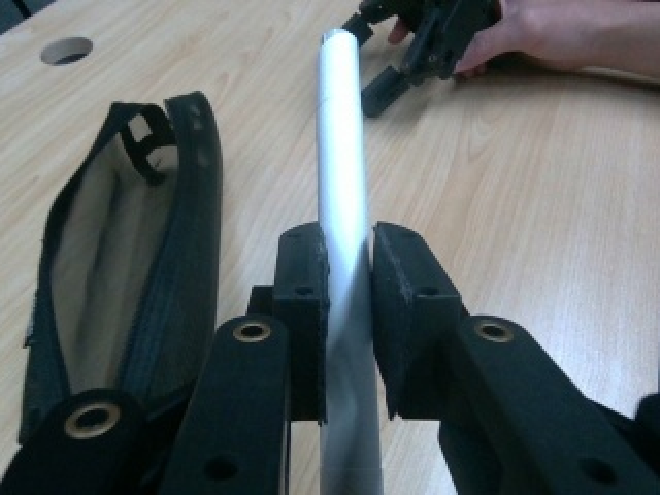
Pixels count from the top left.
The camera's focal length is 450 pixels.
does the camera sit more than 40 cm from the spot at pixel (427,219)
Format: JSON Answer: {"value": false}
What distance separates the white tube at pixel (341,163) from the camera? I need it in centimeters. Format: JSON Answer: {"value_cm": 11.2}
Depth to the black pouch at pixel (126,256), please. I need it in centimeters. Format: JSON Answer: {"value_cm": 27.2}
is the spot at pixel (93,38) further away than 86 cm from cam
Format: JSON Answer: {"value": false}
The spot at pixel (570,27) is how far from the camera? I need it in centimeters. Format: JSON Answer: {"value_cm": 33.1}
